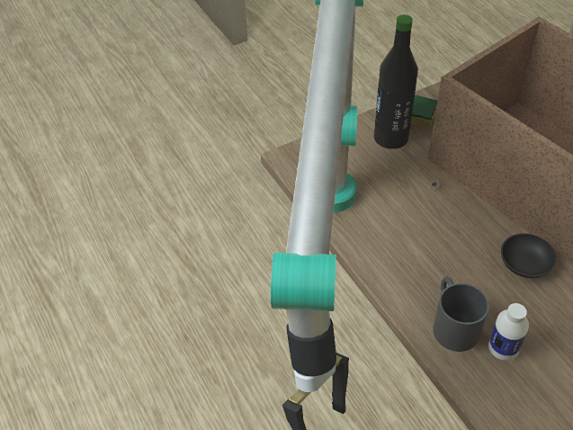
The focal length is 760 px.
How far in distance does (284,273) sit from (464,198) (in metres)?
0.694

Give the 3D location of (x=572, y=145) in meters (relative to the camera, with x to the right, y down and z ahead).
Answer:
(0.616, -0.150, 1.611)

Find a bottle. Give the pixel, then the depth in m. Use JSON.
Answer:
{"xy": [509, 332], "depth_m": 1.218}

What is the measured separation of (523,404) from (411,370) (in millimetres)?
1065

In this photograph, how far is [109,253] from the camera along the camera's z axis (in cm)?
259.6

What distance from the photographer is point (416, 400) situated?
7.247 feet

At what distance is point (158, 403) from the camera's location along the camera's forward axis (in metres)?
2.225

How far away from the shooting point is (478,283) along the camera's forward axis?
1382mm

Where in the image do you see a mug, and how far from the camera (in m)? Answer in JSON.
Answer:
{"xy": [461, 309], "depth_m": 1.330}

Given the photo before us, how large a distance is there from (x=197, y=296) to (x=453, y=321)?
1364 millimetres

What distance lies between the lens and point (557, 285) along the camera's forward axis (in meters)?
1.375

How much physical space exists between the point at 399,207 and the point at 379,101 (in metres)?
0.225

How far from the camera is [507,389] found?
1240mm

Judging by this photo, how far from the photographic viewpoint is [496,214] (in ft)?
4.891

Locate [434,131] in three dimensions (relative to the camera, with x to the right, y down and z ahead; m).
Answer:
(0.300, -0.169, 1.532)

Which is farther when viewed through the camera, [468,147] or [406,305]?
[468,147]

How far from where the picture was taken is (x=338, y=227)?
1.478 meters
